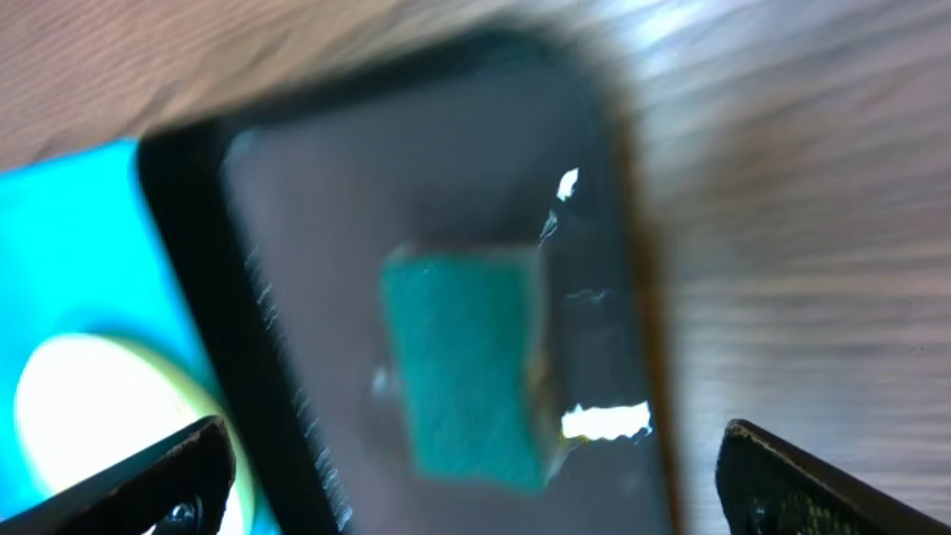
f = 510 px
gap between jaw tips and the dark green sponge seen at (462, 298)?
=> 83 mm
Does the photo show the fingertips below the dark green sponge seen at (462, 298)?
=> yes
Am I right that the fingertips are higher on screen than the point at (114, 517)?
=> yes
